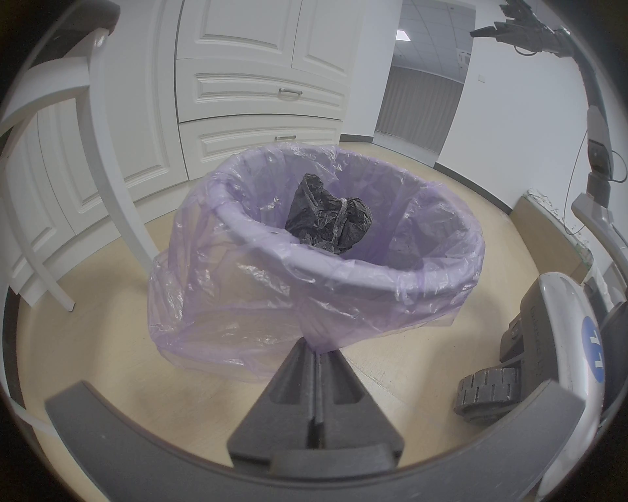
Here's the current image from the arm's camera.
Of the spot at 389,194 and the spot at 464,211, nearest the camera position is the spot at 464,211.
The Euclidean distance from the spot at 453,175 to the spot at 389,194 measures 2195 mm.
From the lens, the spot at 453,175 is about 1528 mm away.
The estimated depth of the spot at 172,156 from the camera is 358 mm.
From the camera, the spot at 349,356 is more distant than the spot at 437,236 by 110 mm.
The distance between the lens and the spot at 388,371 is 230 mm.
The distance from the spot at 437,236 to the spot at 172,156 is 626 mm.
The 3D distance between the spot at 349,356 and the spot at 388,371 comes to 73 mm.
